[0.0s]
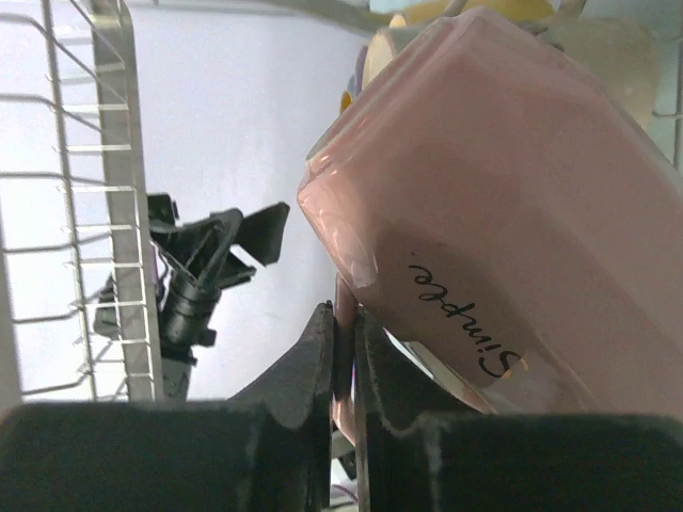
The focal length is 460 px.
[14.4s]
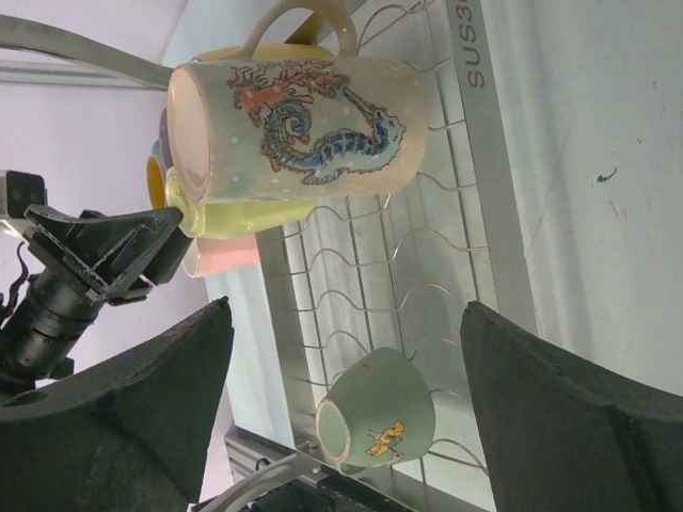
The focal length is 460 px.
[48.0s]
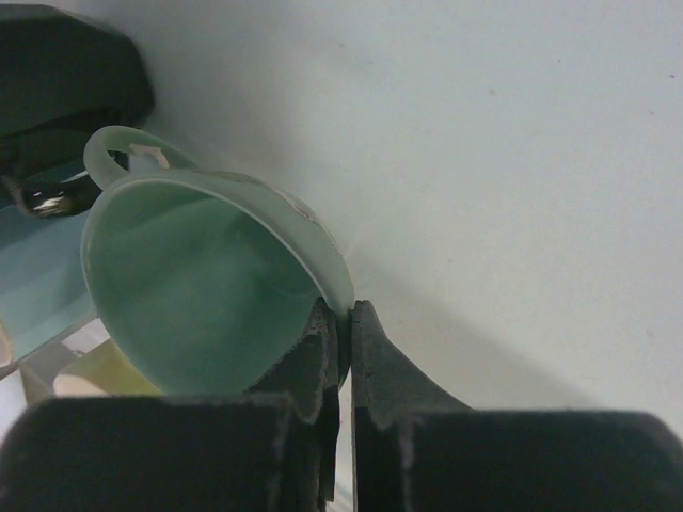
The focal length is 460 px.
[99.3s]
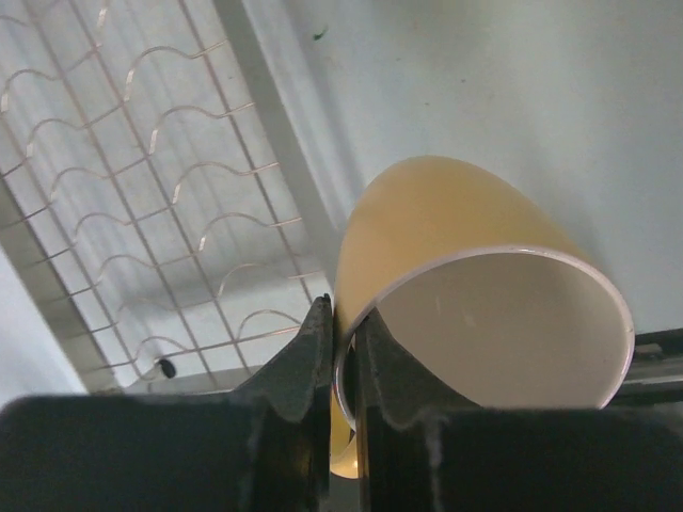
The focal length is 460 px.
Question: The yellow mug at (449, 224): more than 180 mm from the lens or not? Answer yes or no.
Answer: No.

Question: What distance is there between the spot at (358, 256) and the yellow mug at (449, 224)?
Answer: 29 mm.

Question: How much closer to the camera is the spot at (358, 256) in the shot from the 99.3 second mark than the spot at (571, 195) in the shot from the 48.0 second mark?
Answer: 41 mm.

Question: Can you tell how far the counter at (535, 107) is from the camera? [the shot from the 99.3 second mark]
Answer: 266 mm.

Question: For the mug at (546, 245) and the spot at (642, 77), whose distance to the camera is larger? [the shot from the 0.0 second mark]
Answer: The spot at (642, 77).

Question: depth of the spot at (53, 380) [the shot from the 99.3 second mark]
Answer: 574 mm.

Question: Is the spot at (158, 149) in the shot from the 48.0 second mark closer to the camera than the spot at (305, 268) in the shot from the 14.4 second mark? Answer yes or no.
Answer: Yes.

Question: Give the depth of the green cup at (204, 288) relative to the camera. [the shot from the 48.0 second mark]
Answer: 178 mm.

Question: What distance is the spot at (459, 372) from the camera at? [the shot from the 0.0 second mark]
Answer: 109 mm.

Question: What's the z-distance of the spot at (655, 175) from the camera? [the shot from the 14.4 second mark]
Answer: 232 mm.

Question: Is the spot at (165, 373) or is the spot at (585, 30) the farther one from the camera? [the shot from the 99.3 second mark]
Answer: The spot at (165, 373).

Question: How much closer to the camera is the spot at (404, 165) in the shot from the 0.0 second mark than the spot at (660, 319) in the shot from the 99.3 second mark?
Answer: 190 mm.

